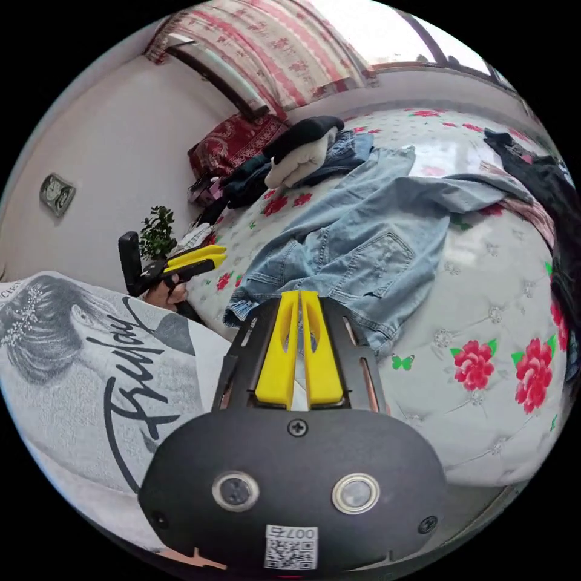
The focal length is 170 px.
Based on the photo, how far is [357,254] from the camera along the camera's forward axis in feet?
1.205

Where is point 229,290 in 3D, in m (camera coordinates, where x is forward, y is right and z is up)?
(0.649, -0.246, 0.031)

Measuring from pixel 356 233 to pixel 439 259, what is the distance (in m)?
0.203

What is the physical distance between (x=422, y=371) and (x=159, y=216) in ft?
5.476

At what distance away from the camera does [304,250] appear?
1.470 ft

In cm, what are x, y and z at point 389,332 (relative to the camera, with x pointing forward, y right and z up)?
(26.3, 17.0, -5.9)

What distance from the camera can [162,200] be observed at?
1.299m

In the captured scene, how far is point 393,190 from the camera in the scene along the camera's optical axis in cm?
34.6

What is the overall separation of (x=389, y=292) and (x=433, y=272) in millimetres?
104

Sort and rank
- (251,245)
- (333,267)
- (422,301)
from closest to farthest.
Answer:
1. (422,301)
2. (333,267)
3. (251,245)

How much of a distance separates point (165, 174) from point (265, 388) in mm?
2212

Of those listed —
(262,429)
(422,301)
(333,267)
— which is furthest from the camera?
(333,267)

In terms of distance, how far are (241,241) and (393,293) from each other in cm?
71.6

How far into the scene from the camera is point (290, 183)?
0.694 meters

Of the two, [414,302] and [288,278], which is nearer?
[414,302]

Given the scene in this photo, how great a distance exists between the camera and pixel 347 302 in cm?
31.2

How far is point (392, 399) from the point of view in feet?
0.720

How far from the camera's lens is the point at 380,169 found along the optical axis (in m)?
0.463

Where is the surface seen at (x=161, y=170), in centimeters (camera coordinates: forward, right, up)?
(115.8, -137.3, 134.7)

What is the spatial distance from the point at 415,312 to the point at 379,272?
4.37 inches

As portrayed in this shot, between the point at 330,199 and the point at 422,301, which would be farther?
the point at 330,199

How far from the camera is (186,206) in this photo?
1509 millimetres

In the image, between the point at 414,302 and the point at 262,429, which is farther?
the point at 414,302
